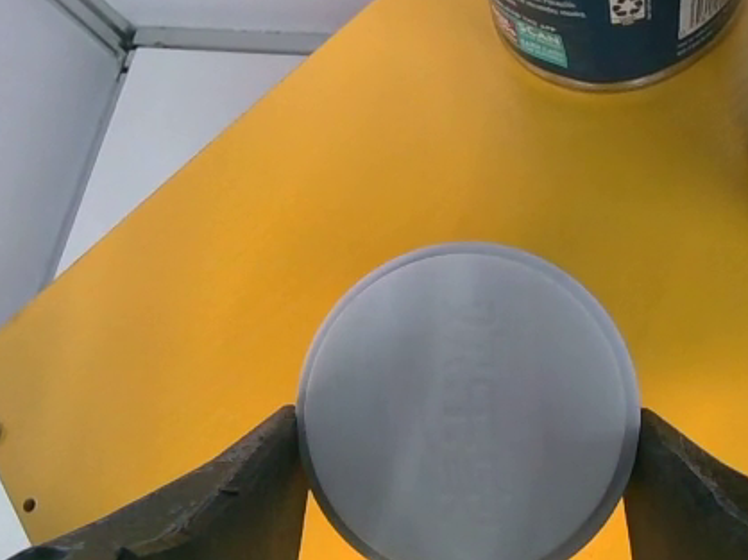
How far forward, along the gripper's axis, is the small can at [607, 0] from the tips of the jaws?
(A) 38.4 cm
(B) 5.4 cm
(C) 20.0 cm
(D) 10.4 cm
D
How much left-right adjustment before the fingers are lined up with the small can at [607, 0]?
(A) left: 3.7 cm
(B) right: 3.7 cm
B
